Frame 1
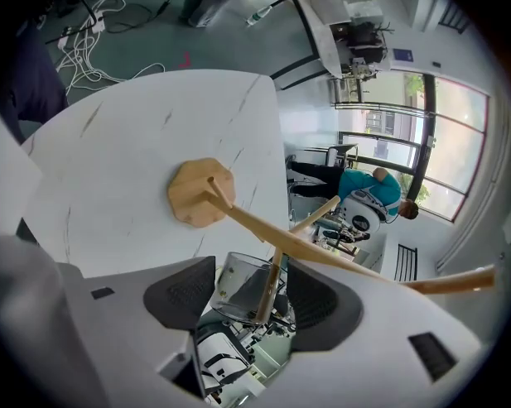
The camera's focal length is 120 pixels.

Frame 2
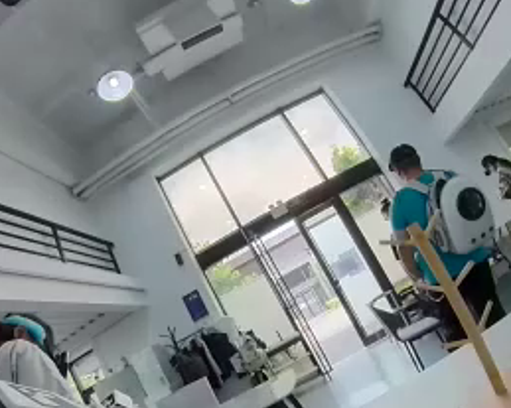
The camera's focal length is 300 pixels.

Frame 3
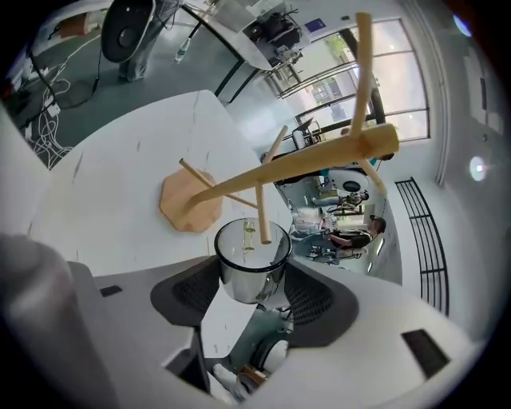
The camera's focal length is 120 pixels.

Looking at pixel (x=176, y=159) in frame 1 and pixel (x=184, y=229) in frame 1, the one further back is pixel (x=184, y=229) in frame 1.
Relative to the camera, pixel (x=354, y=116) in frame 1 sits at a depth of 2499 mm.
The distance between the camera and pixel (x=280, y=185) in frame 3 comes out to 1991 mm.
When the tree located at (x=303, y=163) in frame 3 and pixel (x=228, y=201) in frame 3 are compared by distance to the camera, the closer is the tree located at (x=303, y=163) in frame 3.
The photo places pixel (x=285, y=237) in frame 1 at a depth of 137 mm.
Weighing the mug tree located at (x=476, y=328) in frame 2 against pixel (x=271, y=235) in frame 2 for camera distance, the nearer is the mug tree located at (x=476, y=328) in frame 2.
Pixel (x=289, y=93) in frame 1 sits 1390 mm from the camera.
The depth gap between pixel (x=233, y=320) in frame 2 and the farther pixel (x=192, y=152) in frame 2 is 1217 mm.
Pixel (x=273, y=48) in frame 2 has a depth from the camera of 5204 mm.
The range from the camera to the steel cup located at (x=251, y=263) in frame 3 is 74 mm.
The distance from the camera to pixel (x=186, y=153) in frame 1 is 225 mm.
